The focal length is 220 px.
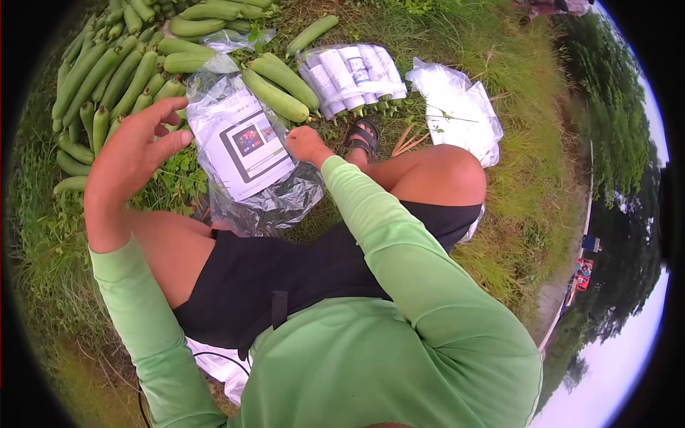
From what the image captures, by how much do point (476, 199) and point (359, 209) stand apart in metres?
0.197

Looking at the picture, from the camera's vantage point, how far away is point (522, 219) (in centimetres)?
129.8

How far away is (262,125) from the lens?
0.576m

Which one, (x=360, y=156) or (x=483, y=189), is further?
(x=360, y=156)

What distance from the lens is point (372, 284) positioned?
0.346m

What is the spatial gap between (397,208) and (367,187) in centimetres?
6.5

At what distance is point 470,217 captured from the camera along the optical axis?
1.058 ft

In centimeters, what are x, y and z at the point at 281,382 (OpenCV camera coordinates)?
(-6.9, 18.7, 19.1)

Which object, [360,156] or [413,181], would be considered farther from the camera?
[360,156]

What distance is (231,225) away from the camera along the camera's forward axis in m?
0.559

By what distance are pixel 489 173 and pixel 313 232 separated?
3.031ft

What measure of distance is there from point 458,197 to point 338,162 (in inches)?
9.26

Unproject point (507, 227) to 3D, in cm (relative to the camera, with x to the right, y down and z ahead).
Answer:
(118.7, 6.3, 124.9)

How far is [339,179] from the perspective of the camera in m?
0.396

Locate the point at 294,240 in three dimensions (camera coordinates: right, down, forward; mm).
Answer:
(-150, 72, 680)

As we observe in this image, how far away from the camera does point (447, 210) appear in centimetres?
32.5

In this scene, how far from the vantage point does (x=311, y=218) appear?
0.678 meters

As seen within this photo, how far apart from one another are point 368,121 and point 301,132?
32.9cm

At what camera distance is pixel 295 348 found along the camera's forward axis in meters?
0.242

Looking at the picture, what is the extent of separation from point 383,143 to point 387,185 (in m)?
0.410
